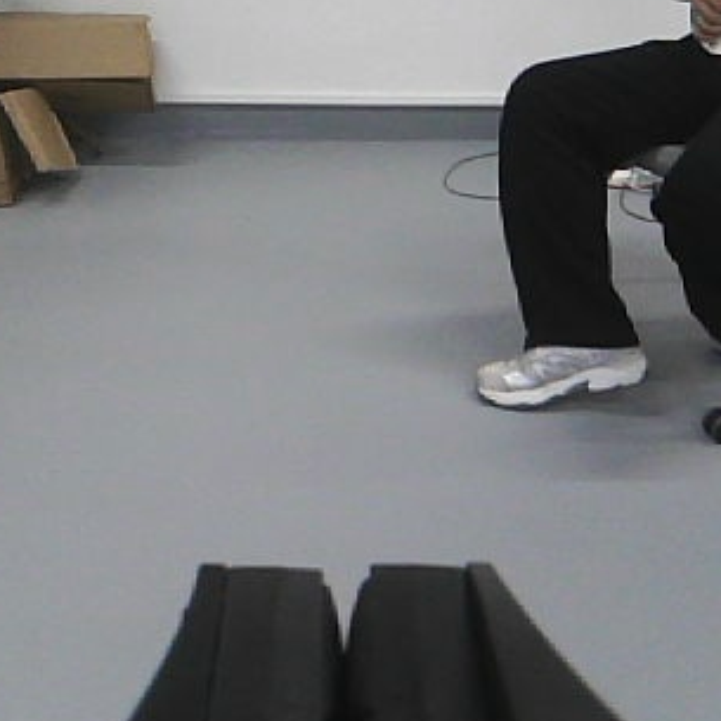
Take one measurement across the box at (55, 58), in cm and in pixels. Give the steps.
True size ≈ 23.3 cm
Edge pixels: (55, 13), (55, 107)
Apparent size = 107 - 13 = 94 px
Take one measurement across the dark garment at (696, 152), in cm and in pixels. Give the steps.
True size ≈ 45.2 cm
Edge pixels: (695, 315), (698, 45)
Apparent size = √((698 - 695)² + (315 - 45)²) = 270 px
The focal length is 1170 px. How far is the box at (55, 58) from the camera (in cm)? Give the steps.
Distance from the camera = focal length · true size / apparent size = 1170 · 23.3 / 94 = 290.0 cm
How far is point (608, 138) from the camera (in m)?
1.934
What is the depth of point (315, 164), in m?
3.163
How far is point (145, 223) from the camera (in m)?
2.730
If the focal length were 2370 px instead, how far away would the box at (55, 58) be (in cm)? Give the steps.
Distance from the camera = focal length · true size / apparent size = 2370 · 23.3 / 94 = 587.5 cm
